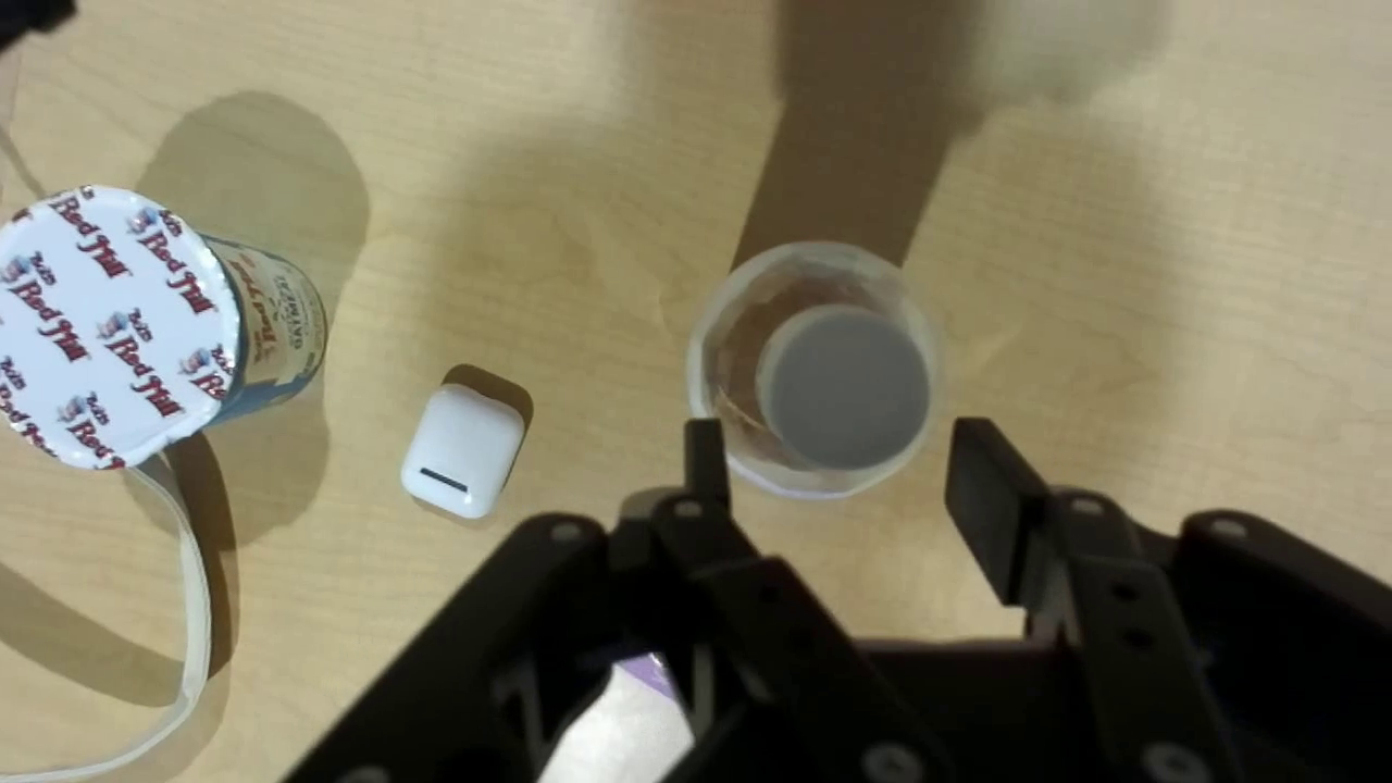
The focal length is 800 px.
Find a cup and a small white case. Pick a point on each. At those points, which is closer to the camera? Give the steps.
Cup: at (161, 322), depth ≈ 27.7 cm
Small white case: at (465, 442), depth ≈ 34.2 cm
Compare the depths: 27.7 < 34.2
Closer to the camera: cup
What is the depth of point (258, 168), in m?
0.356
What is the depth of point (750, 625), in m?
0.091
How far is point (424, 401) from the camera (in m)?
0.363
